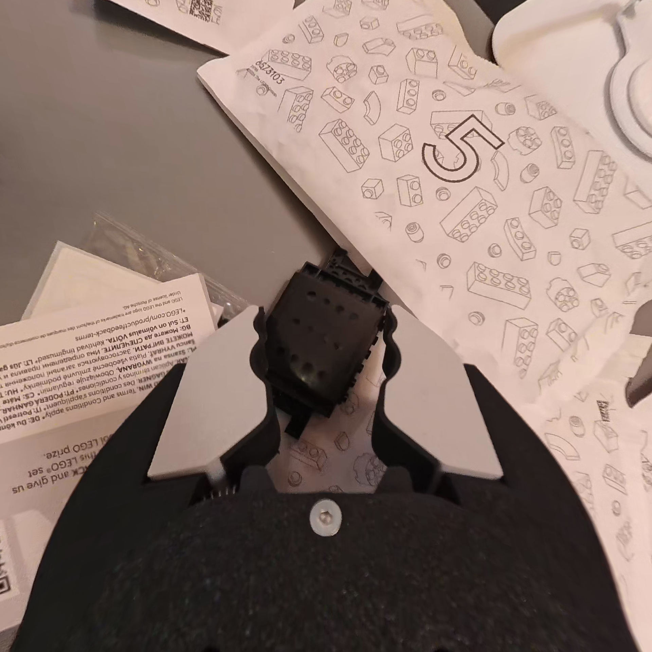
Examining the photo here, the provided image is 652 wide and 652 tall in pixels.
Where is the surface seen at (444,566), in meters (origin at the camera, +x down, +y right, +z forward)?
(0.038, 0.019, 0.044)

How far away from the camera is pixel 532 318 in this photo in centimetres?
13.1

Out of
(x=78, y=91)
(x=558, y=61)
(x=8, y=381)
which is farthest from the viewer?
(x=558, y=61)

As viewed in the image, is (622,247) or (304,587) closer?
(304,587)

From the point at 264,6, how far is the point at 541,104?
163mm

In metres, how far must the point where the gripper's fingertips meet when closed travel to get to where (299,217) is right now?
0.055

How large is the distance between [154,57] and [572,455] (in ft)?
1.011

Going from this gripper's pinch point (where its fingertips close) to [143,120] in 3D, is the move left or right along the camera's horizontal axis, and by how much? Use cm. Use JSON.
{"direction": "left", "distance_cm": 9.8}

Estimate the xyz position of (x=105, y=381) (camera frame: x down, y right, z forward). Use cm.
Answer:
(2.6, -10.2, 12.7)

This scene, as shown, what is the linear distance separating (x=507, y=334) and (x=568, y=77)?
19.6 cm

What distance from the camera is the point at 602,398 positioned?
0.152 metres

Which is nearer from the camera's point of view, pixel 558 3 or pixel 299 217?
pixel 299 217

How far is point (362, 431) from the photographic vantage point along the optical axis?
0.454ft

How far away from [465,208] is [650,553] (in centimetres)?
19.9

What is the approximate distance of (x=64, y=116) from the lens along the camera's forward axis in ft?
0.463

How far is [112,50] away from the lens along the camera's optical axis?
0.486ft

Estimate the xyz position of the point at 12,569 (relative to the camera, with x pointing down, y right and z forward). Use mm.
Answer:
(105, -135, 118)

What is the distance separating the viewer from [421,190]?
5.31 inches

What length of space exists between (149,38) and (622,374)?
1.067 feet

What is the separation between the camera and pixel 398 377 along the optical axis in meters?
0.085

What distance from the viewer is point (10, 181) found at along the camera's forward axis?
134 millimetres

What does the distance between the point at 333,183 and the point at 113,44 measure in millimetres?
145

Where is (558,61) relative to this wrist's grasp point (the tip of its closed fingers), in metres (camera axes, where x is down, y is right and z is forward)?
(-0.169, 0.156, 0.040)

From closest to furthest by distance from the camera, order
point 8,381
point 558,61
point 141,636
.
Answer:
1. point 141,636
2. point 8,381
3. point 558,61

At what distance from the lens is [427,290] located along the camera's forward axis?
0.133 metres

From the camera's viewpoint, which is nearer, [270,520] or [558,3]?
[270,520]

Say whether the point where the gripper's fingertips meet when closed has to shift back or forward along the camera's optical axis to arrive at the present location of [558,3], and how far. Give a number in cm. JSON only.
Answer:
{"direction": "forward", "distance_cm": 4.5}
